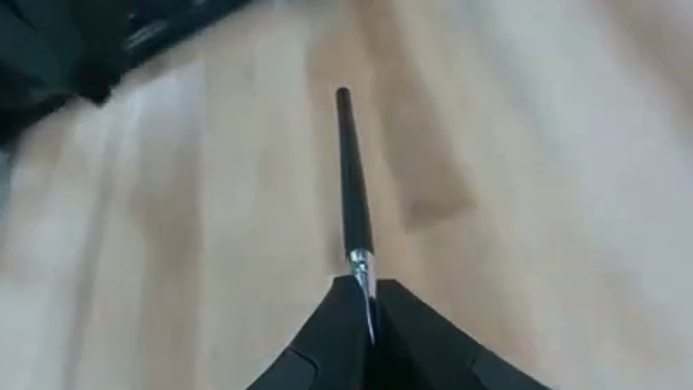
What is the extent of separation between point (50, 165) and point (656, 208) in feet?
1.55

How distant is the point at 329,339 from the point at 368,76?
0.30m

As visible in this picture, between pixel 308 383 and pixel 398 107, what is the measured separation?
0.29 meters

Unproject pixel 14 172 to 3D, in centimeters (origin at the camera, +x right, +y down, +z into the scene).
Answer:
(-31.8, -2.1, 51.6)

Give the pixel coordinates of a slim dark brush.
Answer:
[348,184]

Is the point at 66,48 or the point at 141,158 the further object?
the point at 141,158

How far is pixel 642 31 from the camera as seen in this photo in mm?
292

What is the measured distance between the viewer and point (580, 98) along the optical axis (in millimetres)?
286

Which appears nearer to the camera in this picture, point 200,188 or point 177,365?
point 177,365

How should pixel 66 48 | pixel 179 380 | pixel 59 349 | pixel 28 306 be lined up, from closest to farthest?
1. pixel 66 48
2. pixel 179 380
3. pixel 59 349
4. pixel 28 306

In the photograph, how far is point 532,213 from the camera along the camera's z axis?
0.864 ft

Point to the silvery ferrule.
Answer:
(361, 262)

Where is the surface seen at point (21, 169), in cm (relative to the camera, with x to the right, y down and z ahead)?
(-30.9, -2.5, 51.3)

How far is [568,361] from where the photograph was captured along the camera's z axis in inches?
8.75

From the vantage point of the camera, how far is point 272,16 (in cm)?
45.8

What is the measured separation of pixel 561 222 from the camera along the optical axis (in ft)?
0.84

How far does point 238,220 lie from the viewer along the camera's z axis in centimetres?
34.7

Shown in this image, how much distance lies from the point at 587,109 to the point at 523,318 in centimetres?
11.2

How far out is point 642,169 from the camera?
25.3 centimetres
